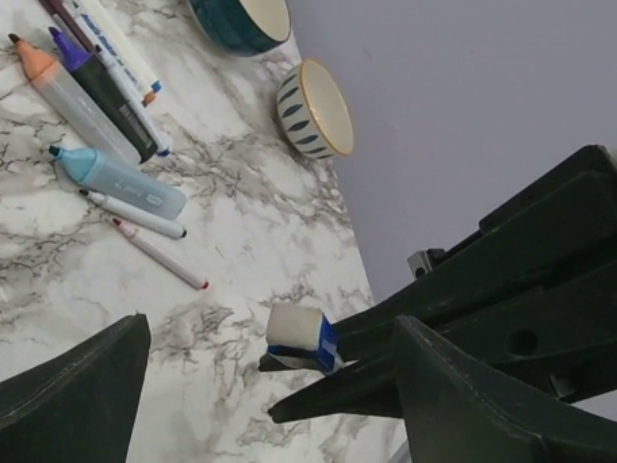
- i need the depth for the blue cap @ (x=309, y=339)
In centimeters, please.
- 15.3 centimeters
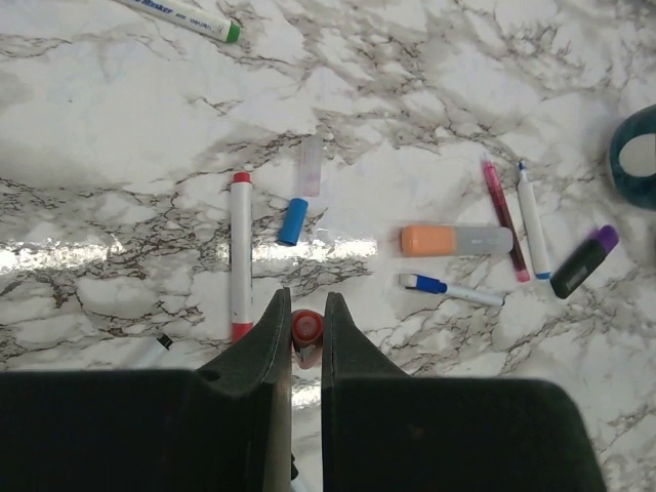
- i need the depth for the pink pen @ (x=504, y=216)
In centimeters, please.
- 35.8 centimeters
